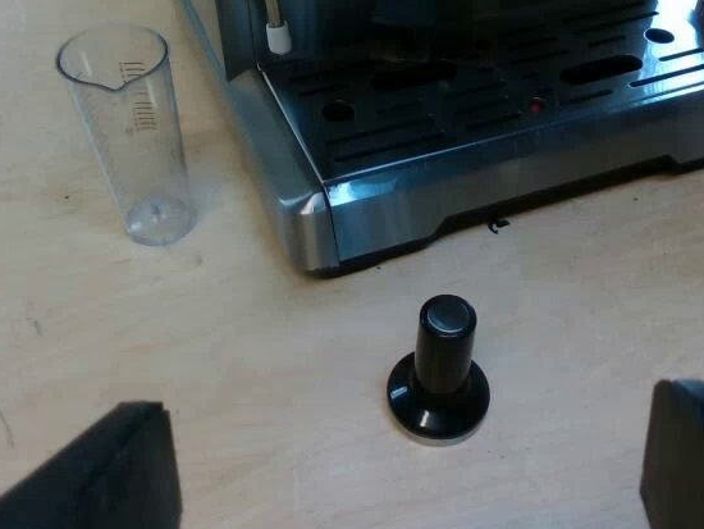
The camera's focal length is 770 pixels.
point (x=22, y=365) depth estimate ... 15.5 in
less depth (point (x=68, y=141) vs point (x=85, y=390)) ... Point (x=85, y=390)
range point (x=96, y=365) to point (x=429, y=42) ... 9.4 in
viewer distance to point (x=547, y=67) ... 18.6 in
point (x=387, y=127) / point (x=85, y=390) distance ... 8.2 in
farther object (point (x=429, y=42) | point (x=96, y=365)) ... Point (x=96, y=365)
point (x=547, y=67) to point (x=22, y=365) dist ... 13.3 in
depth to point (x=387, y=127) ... 17.0 in
